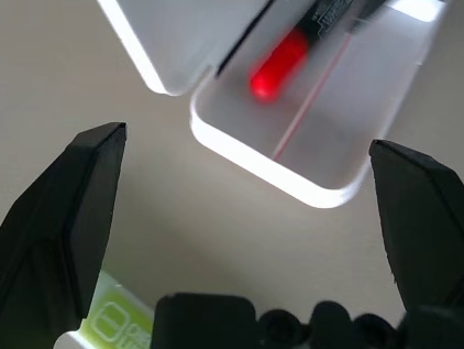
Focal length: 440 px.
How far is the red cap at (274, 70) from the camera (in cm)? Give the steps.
True size ~ 4.0 cm
Endpoints: (255, 97), (302, 33)
Size in the image = sqrt((302 - 255)**2 + (97 - 33)**2) = 79 px
Depth = focal length * true size / size in the image = 440 * 4.0 / 79 = 22.3 cm
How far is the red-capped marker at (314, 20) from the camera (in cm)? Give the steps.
True size ~ 1.4 cm
Endpoints: (307, 13), (327, 31)
Size in the image = sqrt((327 - 307)**2 + (31 - 13)**2) = 27 px
Depth = focal length * true size / size in the image = 440 * 1.4 / 27 = 22.8 cm
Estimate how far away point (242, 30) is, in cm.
22.5
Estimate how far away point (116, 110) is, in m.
0.218
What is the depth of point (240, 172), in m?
0.200
